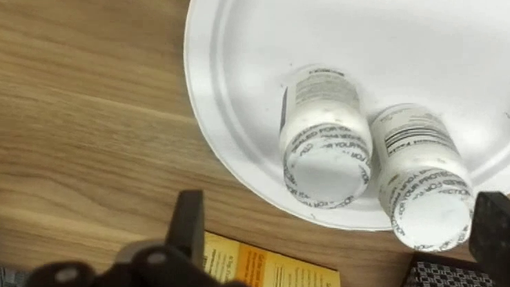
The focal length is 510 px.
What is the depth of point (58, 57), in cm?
31.1
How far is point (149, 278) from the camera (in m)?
0.11
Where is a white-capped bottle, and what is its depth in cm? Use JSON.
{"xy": [326, 145], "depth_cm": 22.1}
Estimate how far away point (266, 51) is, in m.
0.29
